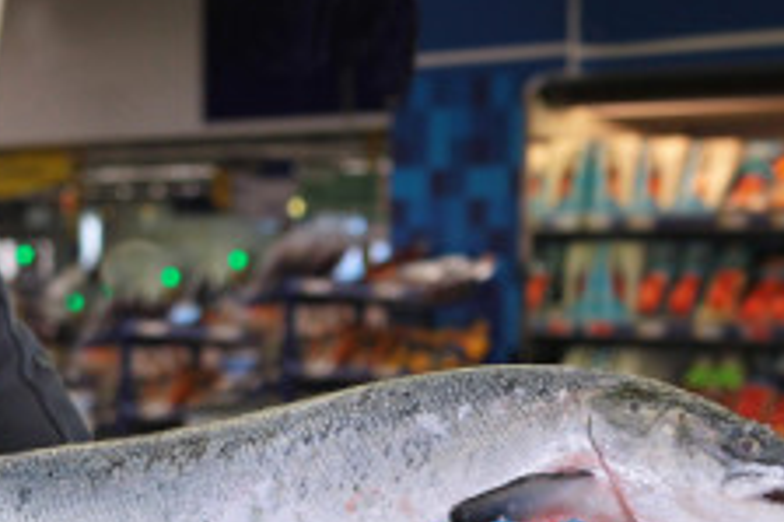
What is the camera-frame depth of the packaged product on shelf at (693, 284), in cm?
744.9
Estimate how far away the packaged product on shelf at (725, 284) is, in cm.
728.1
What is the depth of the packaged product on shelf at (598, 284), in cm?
768.0
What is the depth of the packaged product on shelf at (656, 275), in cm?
752.7
